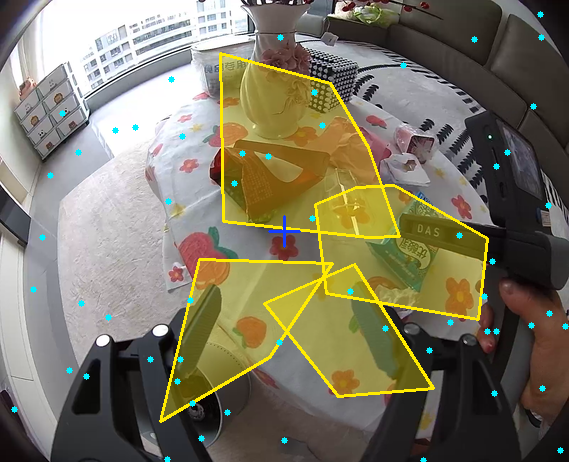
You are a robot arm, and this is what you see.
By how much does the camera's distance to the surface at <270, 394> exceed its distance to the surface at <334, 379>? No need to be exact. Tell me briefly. The range offset of the surface at <270, 394> beyond the surface at <334, 379> is 29 cm.
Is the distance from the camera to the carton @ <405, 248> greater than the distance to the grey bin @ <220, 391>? No
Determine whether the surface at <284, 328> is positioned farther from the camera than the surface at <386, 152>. No
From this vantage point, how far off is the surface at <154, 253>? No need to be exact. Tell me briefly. From the viewpoint of this photo, the surface at <154, 253> is 67 cm away.
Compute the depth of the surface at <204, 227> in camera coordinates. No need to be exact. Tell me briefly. Looking through the camera, the surface at <204, 227> is about 27 cm away.
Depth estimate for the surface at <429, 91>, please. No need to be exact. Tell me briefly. The surface at <429, 91> sits 49 cm from the camera.
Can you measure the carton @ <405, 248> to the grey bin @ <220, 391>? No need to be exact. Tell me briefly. Taking depth into account, the carton @ <405, 248> and the grey bin @ <220, 391> are 35 cm apart.
